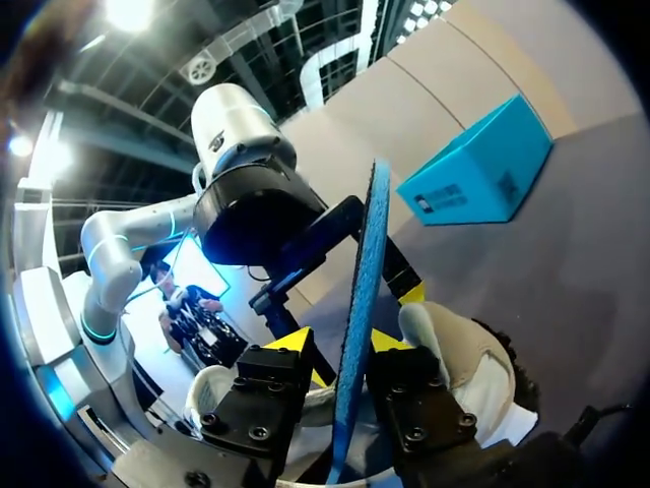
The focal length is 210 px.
The direct distance between the shoe at pixel [457, 356] and pixel [396, 244] works out to 63.7 centimeters.
Checking pixel [249, 423] against the shoe at pixel [457, 356], the farther from the camera turns out to be the shoe at pixel [457, 356].
Pixel [440, 87] has a depth from the camera of 133.9 centimeters.
Pixel [216, 316] sits 145.1 centimeters from the camera.
Pixel [396, 244] is at a depth of 68.8 centimeters.
Measured from the camera, pixel [431, 102] is 143.2 centimeters away.
The image puts pixel [460, 339] at a depth of 7.5 centimeters.
The distance from the camera to pixel [209, 348] is 127.8 centimeters.
